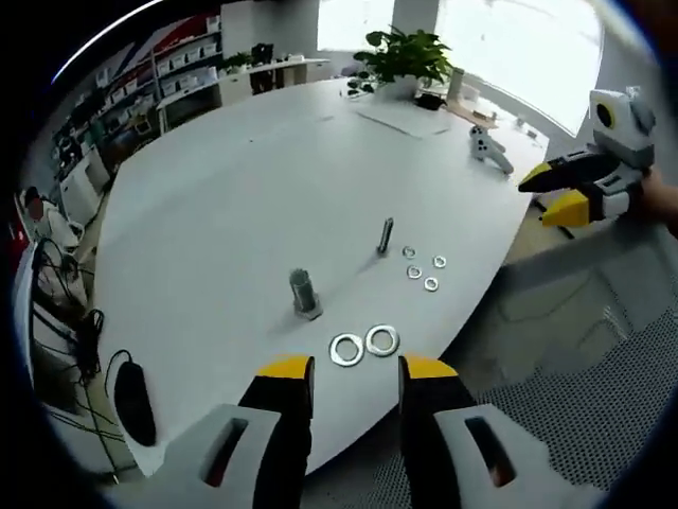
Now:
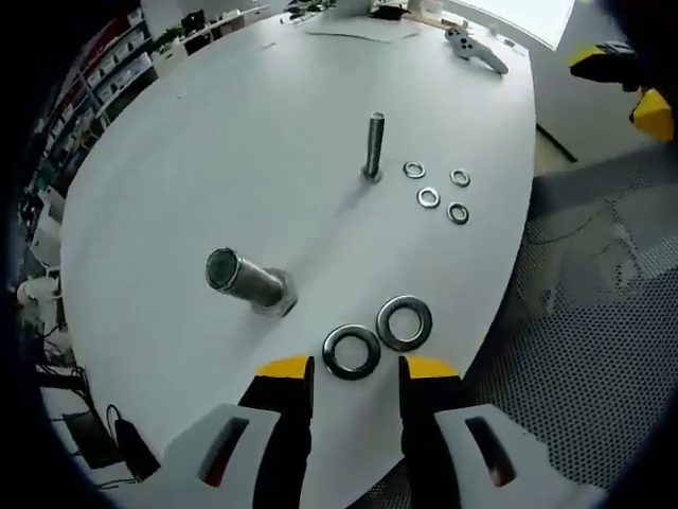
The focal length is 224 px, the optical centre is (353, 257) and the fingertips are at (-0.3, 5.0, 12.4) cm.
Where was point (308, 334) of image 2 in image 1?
[323, 334]
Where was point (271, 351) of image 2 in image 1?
[293, 343]
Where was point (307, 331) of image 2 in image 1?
[323, 332]
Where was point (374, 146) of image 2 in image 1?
[386, 235]
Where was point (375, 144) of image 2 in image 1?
[386, 234]
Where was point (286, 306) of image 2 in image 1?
[314, 315]
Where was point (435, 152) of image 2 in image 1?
[429, 240]
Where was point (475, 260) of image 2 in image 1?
[435, 315]
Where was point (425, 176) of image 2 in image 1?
[415, 258]
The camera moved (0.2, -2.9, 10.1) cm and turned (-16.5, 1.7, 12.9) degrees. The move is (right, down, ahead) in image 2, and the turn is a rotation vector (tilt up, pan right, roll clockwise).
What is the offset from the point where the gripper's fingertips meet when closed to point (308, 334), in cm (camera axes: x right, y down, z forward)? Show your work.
Match in image 1: (323, 334)
Lens distortion: small
Without the rotation = (323, 334) rotated by (16.5, -1.7, -12.9) degrees = (328, 272)
Parallax in y = 272 - 334 = -62 px
Pixels from centre = 272 - 257 = 15 px
Depth = (focal length · move down - pixels from centre · move ahead) / parallax = (224 · (-2.9) - 15 · 10.1) / (-62) = (-649.6 - 151.5) / (-62) = -801.1 / (-62) = 12.9 cm
Right of the camera ≈ -2.7 cm
Down from the camera ≈ 4.7 cm
From the fingertips = (right, down, depth) - fingertips = (-2.7, 4.7, 12.9) - (-0.3, 5.0, 12.4) = (-2.4, -0.3, 0.5) cm
Between the fingers? maybe
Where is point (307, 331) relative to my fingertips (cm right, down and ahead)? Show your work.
Match in image 1: (323, 332)
Lens distortion: small
Without the rotation = (323, 332) rotated by (16.5, -1.7, -12.9) degrees = (328, 271)
Parallax in y = 271 - 331 = -60 px
Pixels from centre = 271 - 257 = 14 px
Depth = (focal length · move down - pixels from centre · move ahead) / parallax = (224 · (-2.9) - 14 · 10.1) / (-60) = (-649.6 - 141.4) / (-60) = -791 / (-60) = 13.2 cm
Right of the camera ≈ -2.8 cm
Down from the camera ≈ 4.6 cm
From the fingertips = (right, down, depth) - fingertips = (-2.8, 4.6, 13.2) - (-0.3, 5.0, 12.4) = (-2.5, -0.4, 0.8) cm
Between the fingers? maybe
